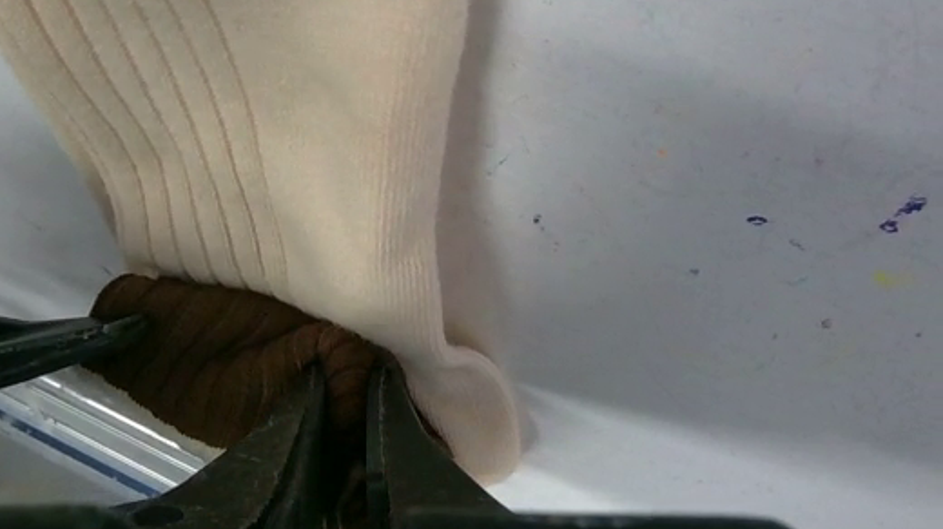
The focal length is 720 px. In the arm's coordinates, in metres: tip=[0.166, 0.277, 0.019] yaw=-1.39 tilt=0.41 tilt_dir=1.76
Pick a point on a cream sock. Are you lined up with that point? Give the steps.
Cream sock: pixel (231, 33)
Going straight down, the gripper lands at: (375, 337)
Gap right in the image ≈ -0.022 m
Gap up in the image ≈ 0.070 m
Image right, in the arm's axes = (cos(yaw), sin(yaw)) = (cos(-1.39), sin(-1.39)) = (0.180, -0.984)
Image up, in the arm's axes = (-sin(yaw), cos(yaw)) = (0.984, 0.180)
Move = gap right × image right + gap up × image up = -0.022 × (0.180, -0.984) + 0.070 × (0.984, 0.180) = (0.065, 0.034) m
Target = tip + move = (0.166, 0.277) + (0.065, 0.034) = (0.231, 0.311) m
Distance to move = √(0.065² + 0.034²) = 0.073 m
Lined up (within 0.02 m)? 0.073 ≥ 0.02, so no
